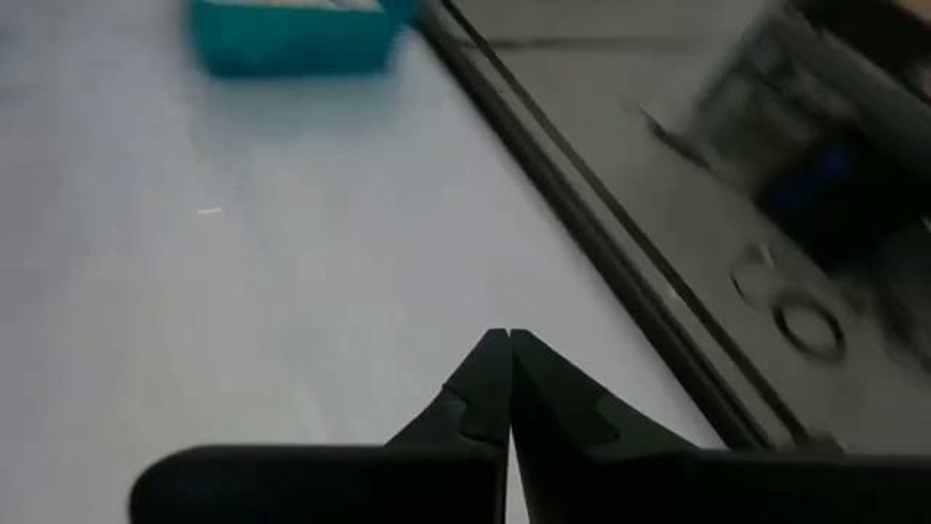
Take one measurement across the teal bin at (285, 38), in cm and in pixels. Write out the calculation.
Physical span ~ 15.6 cm
Edge pixels: (194, 38), (394, 38)
Span in the image = 394 - 194 = 200 px
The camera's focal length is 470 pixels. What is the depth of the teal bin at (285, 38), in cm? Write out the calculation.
Distance from the camera = focal length * physical span / span in the image = 470 * 15.6 / 200 = 36.7 cm
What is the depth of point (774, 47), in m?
2.362
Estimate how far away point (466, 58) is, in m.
0.485
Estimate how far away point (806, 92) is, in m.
2.450
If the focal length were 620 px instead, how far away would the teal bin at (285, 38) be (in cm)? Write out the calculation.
Distance from the camera = focal length * physical span / span in the image = 620 * 15.6 / 200 = 48.4 cm
